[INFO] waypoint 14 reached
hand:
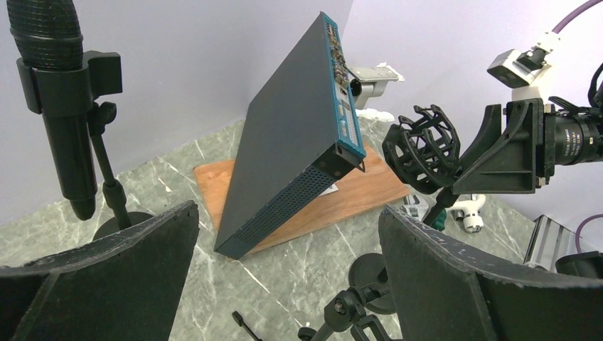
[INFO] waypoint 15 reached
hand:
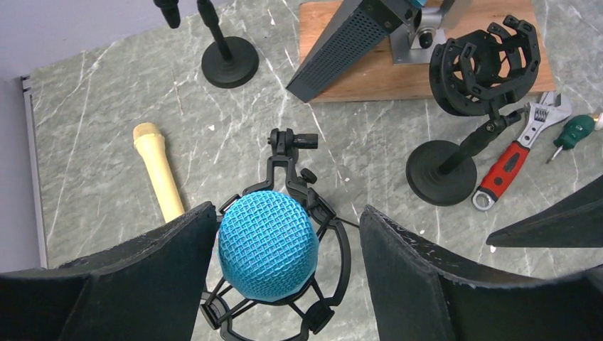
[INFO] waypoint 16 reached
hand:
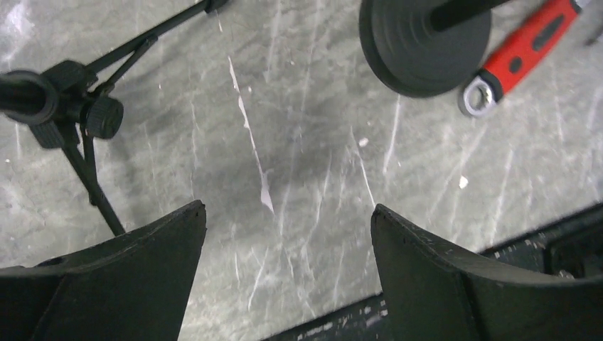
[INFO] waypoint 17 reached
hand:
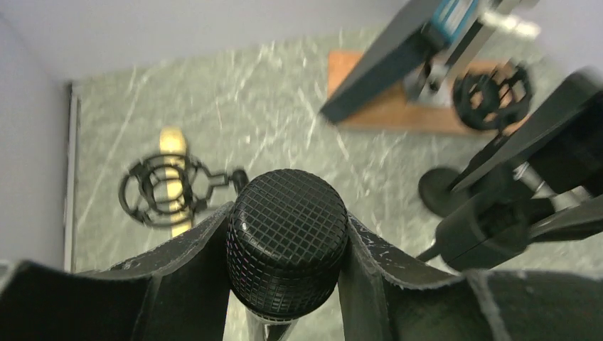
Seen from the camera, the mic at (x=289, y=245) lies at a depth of 3.9 inches.
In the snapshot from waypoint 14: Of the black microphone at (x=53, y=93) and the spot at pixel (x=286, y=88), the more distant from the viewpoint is the spot at pixel (x=286, y=88).
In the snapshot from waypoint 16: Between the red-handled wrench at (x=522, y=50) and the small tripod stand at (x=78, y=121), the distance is 12.5 inches.
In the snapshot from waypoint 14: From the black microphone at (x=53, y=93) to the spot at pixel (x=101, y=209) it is 13.6 inches.
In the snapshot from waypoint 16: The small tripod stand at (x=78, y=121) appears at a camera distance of 5.6 inches.
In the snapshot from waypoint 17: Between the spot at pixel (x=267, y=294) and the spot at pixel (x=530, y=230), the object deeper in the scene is the spot at pixel (x=530, y=230).
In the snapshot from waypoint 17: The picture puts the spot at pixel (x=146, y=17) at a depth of 24.8 inches.
